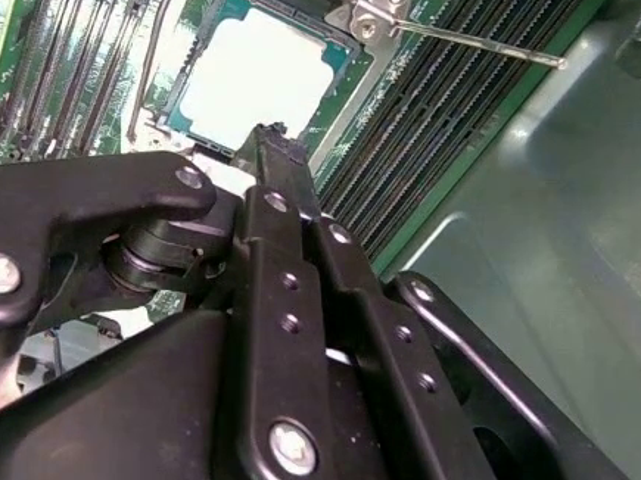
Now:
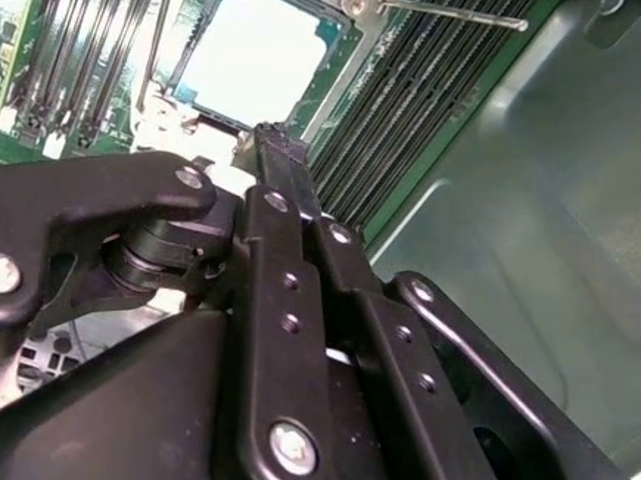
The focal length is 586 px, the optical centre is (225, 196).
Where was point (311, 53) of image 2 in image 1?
[317, 80]
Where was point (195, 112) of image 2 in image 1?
[190, 141]
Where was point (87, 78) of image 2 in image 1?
[73, 105]
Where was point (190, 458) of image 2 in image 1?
on the gripper
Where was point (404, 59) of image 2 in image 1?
[418, 85]
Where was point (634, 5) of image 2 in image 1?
out of view
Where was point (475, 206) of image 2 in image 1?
[494, 246]
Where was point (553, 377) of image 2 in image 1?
hidden
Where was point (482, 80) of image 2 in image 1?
[502, 108]
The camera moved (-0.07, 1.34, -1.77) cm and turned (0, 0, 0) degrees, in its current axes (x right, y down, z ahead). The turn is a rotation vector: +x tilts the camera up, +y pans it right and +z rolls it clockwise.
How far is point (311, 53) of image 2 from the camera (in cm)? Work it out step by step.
In image 1: (317, 80)
Lens distortion: small
Corrected for the turn = (317, 80) rotated by (0, 0, 0) degrees = (317, 80)
Parallax in y = 80 − 53 = 27 px
Pixels from centre = 80 − 196 = -116 px
Depth = (focal length × move down − pixels from centre × move ahead) / parallax = (586 × 1.34 − (-116) × (-1.77)) / 27 = (785.24 − 205.32) / 27 = 579.92 / 27 = 21.5 cm
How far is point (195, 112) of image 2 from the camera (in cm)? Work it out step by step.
In image 1: (190, 141)
Lens distortion: small
Corrected for the turn = (190, 141) rotated by (0, 0, 0) degrees = (190, 141)
Parallax in y = 141 − 112 = 29 px
Pixels from centre = 141 − 196 = -55 px
Depth = (focal length × move down − pixels from centre × move ahead) / parallax = (586 × 1.34 − (-55) × (-1.77)) / 29 = (785.24 − 97.35) / 29 = 687.89 / 29 = 23.7 cm
